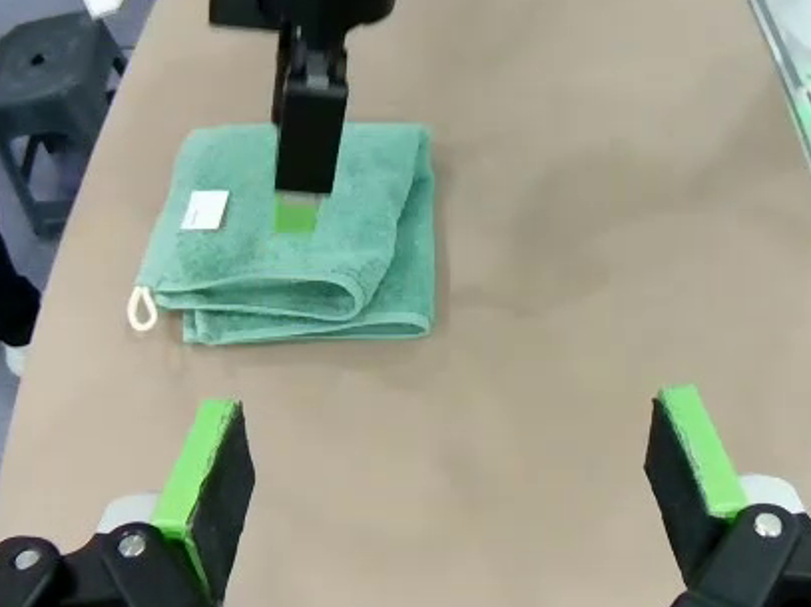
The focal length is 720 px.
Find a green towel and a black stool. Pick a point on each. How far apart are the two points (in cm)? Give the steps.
Green towel: pixel (355, 279), depth ≈ 46.4 cm
Black stool: pixel (48, 80), depth ≈ 126.6 cm
Difference across the image ≈ 79.2 cm
Depth difference = 126.6 - 46.4 = 80.2 cm
Total distance = √(difference across the image² + depth difference²) = √(79.2² + 80.2²) = 112.7 cm
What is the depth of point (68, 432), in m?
0.422
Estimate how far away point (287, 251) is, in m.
0.486
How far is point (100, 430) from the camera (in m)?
0.424
